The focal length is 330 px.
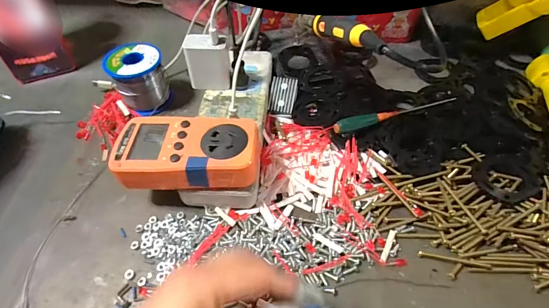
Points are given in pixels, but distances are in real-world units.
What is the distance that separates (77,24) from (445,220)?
0.586 meters

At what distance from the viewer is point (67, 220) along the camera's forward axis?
12.53 inches

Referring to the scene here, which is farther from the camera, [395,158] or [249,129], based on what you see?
[395,158]

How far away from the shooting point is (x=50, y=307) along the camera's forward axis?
0.889 ft

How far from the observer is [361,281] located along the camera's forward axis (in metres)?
0.278

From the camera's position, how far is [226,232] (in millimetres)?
302

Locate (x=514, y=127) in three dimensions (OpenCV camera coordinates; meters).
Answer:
(0.260, -0.029, 0.355)

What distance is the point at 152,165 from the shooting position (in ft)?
0.930

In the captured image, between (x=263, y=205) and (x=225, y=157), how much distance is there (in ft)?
0.225

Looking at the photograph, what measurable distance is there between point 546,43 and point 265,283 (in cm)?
51.6

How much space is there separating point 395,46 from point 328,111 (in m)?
0.195

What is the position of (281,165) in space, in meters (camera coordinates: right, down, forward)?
(0.007, 0.012, 0.342)

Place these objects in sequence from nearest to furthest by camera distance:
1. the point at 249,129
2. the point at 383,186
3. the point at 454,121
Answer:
the point at 249,129 → the point at 383,186 → the point at 454,121

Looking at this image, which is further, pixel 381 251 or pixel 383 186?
pixel 383 186

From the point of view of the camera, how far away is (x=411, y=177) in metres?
0.336

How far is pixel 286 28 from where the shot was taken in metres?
0.501

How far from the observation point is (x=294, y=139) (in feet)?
1.193

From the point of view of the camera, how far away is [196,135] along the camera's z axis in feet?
0.981

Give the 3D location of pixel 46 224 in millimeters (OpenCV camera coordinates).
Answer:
(-218, 67, 313)

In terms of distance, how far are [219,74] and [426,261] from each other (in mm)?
281

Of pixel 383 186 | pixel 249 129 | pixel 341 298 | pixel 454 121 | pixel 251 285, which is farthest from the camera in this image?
pixel 454 121

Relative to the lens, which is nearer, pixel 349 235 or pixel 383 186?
pixel 349 235

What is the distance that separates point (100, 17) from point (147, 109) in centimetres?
26.0
